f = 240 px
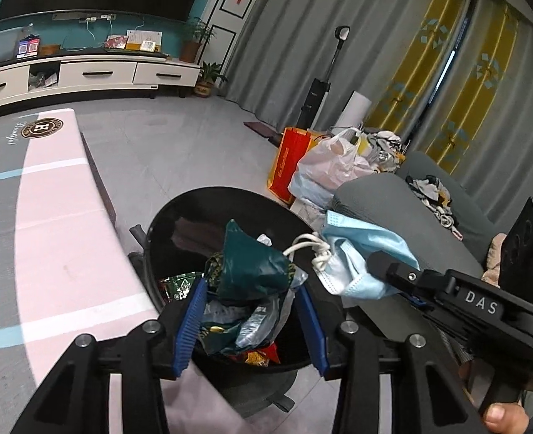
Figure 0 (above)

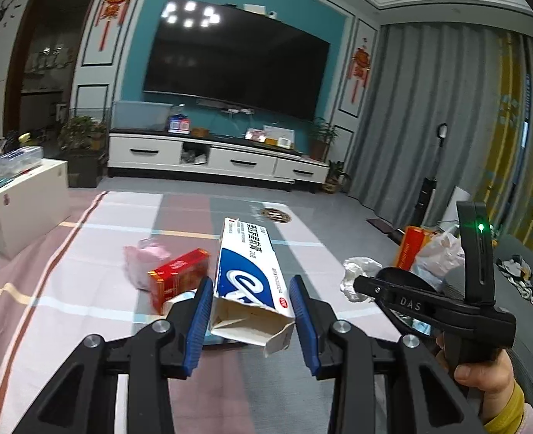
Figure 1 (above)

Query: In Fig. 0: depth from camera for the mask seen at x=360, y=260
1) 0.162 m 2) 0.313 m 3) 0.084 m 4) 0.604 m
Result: 1
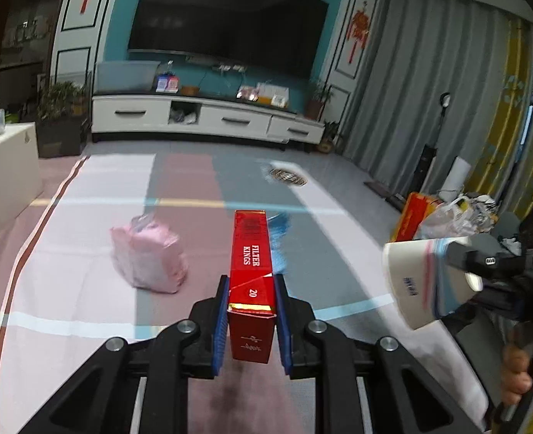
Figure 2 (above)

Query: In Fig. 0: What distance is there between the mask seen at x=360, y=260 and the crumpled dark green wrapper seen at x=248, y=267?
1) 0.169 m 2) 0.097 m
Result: 2
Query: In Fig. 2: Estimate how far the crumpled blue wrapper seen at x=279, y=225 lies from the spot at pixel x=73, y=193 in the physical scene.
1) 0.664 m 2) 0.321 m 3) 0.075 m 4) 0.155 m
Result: 2
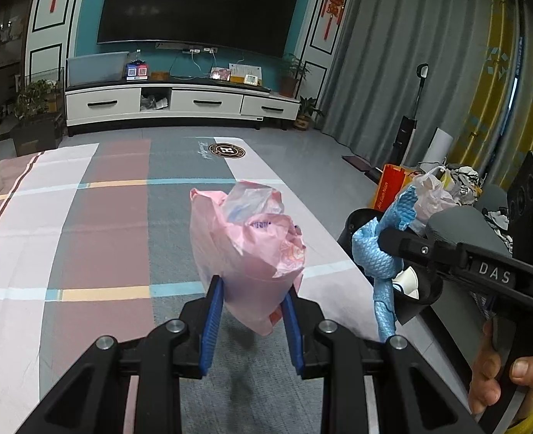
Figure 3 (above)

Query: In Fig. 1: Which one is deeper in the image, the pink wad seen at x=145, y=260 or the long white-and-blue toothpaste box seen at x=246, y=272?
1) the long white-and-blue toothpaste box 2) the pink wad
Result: 2
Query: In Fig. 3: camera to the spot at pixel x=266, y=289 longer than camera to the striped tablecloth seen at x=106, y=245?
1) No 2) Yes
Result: 1
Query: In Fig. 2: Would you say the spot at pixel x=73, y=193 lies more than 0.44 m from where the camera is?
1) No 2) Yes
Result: 1
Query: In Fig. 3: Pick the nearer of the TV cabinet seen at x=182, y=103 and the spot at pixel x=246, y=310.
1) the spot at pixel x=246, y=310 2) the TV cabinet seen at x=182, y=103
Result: 1
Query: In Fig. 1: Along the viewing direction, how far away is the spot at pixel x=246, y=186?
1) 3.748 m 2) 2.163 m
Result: 2
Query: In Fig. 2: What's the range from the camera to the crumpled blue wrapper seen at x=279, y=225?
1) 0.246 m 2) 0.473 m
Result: 1
